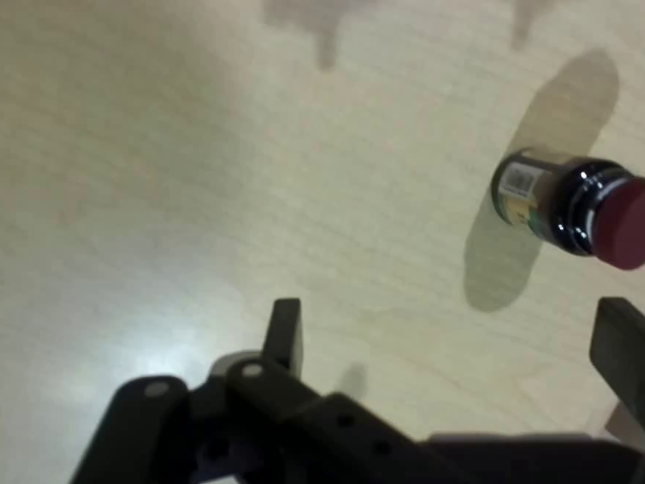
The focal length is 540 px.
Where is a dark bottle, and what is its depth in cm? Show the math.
Pixel: (593, 208)
Edge pixels: (566, 250), (596, 158)
Span in the image = √((596 − 566)² + (250 − 158)²) = 97 px
Actual span ≈ 4.4 cm
Distance from the camera = focal length × actual span / span in the image = 540 × 4.4 / 97 = 24.5 cm
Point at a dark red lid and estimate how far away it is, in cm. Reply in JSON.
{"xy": [638, 207], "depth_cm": 22.7}
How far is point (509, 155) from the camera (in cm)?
30.9
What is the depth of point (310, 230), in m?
0.30
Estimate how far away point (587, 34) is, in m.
0.30
